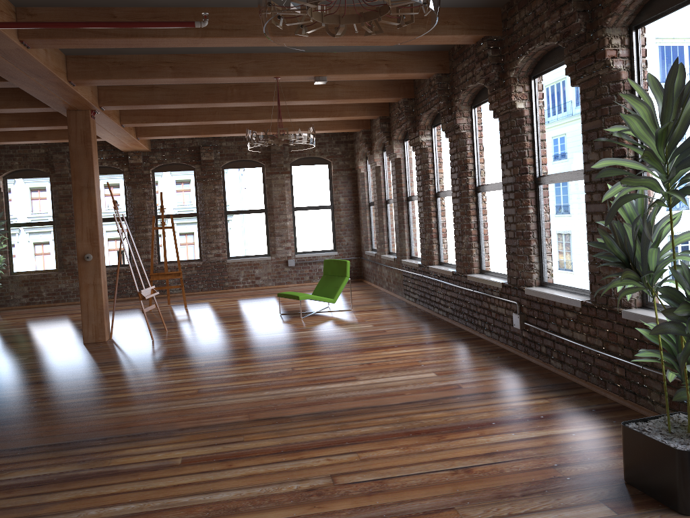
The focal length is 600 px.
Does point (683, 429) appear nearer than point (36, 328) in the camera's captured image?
Yes

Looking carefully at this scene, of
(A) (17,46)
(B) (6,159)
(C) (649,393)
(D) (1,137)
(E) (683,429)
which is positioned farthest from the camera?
(B) (6,159)

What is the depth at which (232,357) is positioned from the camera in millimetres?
6596

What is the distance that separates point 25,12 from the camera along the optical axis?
197 inches

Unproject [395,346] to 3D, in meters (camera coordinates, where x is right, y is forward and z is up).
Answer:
(0.57, 6.64, -1.28)

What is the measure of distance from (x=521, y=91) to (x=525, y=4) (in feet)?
2.58

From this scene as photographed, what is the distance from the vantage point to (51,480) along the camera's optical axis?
141 inches

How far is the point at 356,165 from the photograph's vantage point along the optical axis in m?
13.1

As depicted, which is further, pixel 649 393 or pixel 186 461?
pixel 649 393

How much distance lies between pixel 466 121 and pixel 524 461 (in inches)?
178

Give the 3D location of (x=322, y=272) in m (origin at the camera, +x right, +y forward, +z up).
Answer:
(-0.50, 13.34, -0.93)

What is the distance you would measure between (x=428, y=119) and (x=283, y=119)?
2.58m

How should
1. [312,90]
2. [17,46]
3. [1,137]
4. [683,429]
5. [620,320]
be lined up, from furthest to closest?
[1,137] > [312,90] > [17,46] > [620,320] > [683,429]

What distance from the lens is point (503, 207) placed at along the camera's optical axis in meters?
6.07

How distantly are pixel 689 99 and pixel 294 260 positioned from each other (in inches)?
428

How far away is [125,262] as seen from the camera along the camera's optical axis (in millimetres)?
12753

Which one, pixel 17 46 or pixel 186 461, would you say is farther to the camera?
pixel 17 46

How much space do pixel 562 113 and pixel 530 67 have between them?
0.64m

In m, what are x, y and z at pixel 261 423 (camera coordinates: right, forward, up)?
(-0.61, 4.36, -1.41)

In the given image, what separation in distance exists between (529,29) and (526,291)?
2390mm

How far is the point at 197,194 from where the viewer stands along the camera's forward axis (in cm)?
1297

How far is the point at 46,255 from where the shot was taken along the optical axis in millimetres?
12469

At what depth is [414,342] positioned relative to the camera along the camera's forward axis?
678 cm
